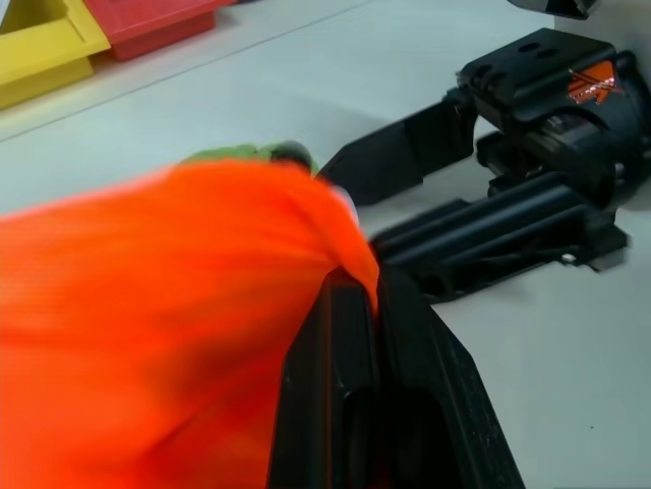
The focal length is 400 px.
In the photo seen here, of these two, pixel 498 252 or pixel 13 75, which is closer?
pixel 498 252

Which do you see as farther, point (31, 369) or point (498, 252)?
point (31, 369)

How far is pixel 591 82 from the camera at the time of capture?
0.351 ft

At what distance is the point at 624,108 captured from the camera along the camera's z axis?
0.10 m

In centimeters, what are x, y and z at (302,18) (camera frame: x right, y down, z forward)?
(-2.3, -22.1, 38.7)

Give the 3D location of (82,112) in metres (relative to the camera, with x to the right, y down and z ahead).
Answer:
(-0.170, -0.094, 0.278)

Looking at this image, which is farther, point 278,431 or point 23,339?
point 23,339

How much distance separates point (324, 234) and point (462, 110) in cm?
9.6

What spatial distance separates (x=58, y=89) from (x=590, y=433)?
38.0cm

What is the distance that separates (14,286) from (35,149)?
160mm

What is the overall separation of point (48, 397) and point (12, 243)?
2.02 inches

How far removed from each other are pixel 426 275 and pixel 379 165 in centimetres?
7.5

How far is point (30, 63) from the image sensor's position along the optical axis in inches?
10.43

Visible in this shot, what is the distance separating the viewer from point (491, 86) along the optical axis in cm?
12.3

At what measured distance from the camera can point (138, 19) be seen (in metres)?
0.30

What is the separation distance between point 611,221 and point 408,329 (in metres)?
0.07

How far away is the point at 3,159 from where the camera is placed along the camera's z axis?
9.58 inches

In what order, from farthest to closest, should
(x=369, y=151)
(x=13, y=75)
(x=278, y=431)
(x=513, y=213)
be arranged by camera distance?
(x=13, y=75) > (x=369, y=151) > (x=513, y=213) > (x=278, y=431)

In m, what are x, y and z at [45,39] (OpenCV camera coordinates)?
(-0.192, -0.142, 0.271)

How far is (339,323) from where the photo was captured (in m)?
0.07

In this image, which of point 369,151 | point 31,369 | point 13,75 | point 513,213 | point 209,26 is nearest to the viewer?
point 513,213

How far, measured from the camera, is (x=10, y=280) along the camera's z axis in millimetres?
132

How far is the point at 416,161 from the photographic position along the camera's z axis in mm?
166
